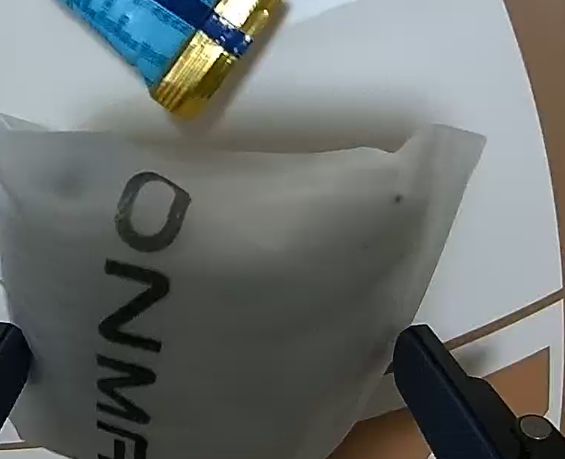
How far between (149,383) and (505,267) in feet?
0.350

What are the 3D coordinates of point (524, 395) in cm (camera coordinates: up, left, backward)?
(-6.4, -9.5, -15.2)

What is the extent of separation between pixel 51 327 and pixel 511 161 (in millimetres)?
126

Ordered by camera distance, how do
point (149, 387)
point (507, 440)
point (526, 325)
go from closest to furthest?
point (507, 440), point (149, 387), point (526, 325)

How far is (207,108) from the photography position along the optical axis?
11.2cm

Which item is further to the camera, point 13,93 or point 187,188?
point 13,93

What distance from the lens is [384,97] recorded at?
0.368 feet

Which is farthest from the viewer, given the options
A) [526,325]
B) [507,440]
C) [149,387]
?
[526,325]

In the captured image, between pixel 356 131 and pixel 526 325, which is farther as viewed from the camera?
pixel 526 325

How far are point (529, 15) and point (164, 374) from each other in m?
0.129

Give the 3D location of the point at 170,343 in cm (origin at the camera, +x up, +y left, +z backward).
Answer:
(-2.4, 2.2, -9.1)

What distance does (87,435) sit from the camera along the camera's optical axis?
107 millimetres

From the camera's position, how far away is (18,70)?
0.350 ft

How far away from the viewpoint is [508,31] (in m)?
0.105

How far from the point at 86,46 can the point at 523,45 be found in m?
0.118

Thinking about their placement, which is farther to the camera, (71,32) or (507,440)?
(71,32)

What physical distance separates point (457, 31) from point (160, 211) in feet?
0.284

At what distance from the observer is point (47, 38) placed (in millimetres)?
104

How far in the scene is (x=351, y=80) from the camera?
11.0 centimetres

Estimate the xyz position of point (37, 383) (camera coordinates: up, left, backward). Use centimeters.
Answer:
(-4.2, 6.2, -10.3)

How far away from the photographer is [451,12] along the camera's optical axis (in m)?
0.104

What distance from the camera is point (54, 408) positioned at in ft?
0.345

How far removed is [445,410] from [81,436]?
0.092 m
